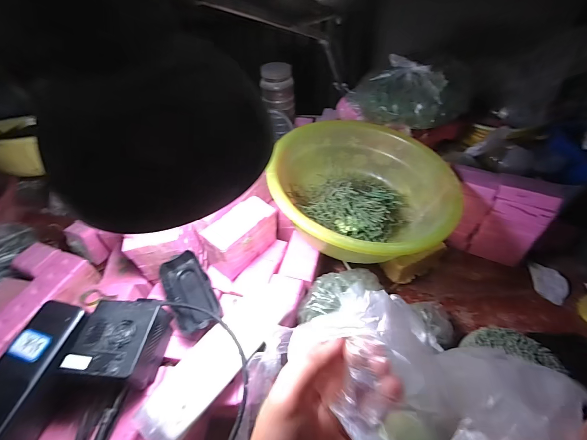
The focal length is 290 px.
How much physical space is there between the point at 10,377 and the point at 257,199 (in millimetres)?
307

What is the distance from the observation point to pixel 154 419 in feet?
0.841

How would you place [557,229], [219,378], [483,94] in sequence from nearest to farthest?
1. [219,378]
2. [557,229]
3. [483,94]

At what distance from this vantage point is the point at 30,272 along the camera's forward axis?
422 millimetres

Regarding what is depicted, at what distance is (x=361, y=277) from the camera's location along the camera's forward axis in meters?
0.402

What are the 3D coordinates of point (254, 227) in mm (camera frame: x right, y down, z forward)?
(-50, 10, 369)

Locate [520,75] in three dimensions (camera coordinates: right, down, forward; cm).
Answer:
(47.3, -30.1, 59.5)

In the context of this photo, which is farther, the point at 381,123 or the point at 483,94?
the point at 483,94

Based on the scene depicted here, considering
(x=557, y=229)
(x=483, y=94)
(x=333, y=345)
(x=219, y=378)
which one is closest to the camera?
(x=333, y=345)

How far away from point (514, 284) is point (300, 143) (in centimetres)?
40.1

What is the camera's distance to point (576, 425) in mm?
136

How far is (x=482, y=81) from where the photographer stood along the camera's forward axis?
0.693 metres

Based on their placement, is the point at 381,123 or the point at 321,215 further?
the point at 381,123

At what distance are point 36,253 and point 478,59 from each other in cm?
102.3

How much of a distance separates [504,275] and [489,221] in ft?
0.312

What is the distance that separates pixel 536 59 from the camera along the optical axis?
57.8cm

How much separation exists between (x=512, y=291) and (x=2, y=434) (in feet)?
2.038

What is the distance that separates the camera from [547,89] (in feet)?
1.815

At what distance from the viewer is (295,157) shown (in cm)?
47.1

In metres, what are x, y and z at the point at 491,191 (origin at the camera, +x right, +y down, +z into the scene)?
(0.280, -0.040, 0.405)

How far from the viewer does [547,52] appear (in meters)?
0.562

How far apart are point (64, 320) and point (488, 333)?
1.566 ft

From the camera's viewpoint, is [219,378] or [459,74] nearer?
[219,378]
